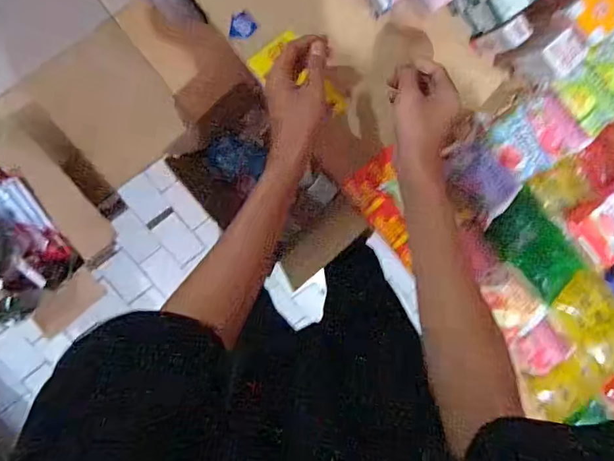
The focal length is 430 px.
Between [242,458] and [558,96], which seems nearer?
[242,458]

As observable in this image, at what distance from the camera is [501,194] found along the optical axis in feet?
1.66

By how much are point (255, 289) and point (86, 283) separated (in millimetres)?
949

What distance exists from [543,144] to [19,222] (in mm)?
1174

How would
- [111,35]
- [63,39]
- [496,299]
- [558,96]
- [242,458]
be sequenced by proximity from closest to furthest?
[242,458], [558,96], [496,299], [111,35], [63,39]

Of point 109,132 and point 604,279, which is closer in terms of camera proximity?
point 604,279

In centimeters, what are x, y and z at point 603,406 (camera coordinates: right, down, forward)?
(42.1, 24.4, 59.8)

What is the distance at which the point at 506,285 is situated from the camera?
546 millimetres

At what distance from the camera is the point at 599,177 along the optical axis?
0.52m

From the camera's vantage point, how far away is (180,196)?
4.519ft

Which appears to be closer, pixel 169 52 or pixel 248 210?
pixel 248 210

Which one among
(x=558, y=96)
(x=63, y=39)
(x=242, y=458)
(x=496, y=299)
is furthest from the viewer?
(x=63, y=39)

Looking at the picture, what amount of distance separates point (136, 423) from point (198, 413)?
0.157 ft

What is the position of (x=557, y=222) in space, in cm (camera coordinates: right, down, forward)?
(33.6, -1.3, 54.2)

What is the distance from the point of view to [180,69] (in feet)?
4.29

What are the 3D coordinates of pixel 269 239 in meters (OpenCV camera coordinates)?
(-0.034, 0.004, 0.434)

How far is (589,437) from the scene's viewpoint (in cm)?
34.2

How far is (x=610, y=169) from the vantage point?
1.702ft

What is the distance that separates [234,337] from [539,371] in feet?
1.40

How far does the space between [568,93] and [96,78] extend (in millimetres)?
1300

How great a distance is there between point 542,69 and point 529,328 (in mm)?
336

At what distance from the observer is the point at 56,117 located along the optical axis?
4.275 ft

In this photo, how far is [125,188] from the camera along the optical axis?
135.0 cm
